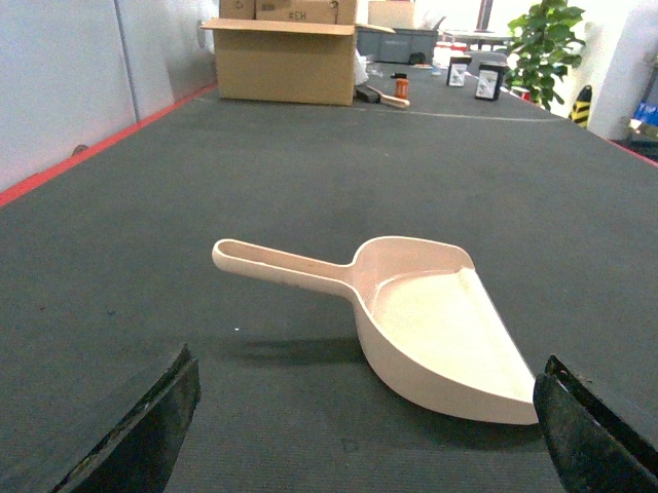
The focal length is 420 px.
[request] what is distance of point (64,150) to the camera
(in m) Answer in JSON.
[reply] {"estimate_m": 0.852}
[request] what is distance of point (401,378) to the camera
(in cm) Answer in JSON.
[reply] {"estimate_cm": 33.4}
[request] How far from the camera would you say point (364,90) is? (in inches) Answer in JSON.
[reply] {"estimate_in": 62.1}
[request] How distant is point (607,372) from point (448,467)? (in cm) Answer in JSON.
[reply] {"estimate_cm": 18.5}
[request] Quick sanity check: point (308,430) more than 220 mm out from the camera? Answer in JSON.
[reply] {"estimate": true}
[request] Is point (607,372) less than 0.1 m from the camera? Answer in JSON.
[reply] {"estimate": false}
